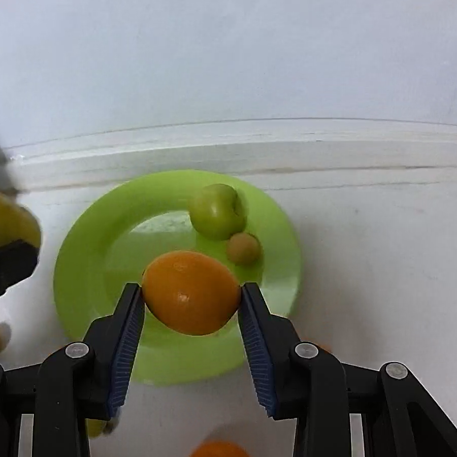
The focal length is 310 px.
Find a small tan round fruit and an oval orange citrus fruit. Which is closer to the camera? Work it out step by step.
Small tan round fruit: pixel (243, 247), depth ≈ 26.0 cm
Oval orange citrus fruit: pixel (191, 291), depth ≈ 10.5 cm
Depths: 10.5 < 26.0
Closer: oval orange citrus fruit
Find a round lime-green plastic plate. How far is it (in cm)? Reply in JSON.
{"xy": [95, 264], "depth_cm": 28.3}
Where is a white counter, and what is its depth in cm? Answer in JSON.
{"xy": [414, 315], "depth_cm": 21.8}
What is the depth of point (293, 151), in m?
0.336
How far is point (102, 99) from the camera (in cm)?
30.9
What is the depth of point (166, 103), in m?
0.314
